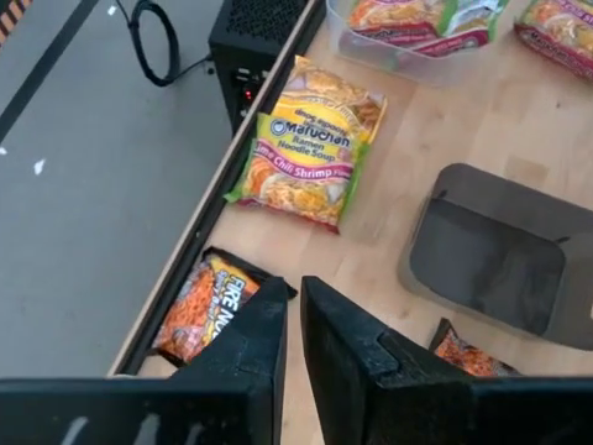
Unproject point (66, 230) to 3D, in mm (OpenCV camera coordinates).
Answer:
(-810, 28, 1338)

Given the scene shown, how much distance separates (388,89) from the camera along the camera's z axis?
549 millimetres

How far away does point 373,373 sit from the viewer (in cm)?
6.1

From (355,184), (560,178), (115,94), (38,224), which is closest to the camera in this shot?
(355,184)

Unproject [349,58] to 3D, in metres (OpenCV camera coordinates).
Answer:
(0.071, -0.226, 0.560)

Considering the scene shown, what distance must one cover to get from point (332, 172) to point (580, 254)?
0.291 metres

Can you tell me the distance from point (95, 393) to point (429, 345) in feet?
1.563

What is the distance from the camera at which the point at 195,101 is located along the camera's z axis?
147.1 centimetres

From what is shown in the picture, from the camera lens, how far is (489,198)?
47.3cm

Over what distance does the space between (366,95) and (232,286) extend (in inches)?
11.20

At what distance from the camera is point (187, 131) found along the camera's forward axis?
56.70 inches

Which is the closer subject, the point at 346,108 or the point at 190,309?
the point at 190,309

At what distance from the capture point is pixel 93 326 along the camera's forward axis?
4.115ft

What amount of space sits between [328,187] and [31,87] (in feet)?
5.119

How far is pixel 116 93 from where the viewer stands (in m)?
1.482

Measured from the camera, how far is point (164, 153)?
1.416 m

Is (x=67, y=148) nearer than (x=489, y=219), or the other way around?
(x=489, y=219)
